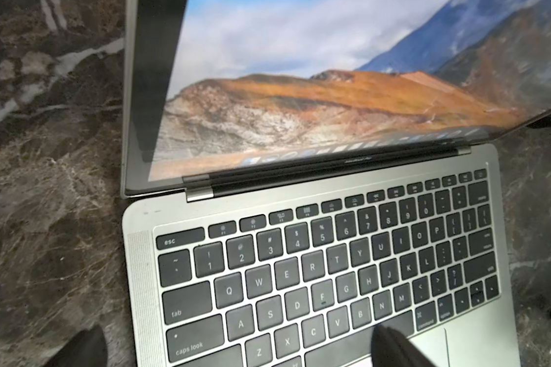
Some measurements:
How far away along the pointing direction is the silver laptop at 331,68 from the gripper fingertips (cm)?
Answer: 4.7 centimetres.
Before approaching the silver laptop at 331,68, how far must I move horizontally and vertically to be lined up (cm)?
Answer: Right 3.1 centimetres, up 6.3 centimetres.
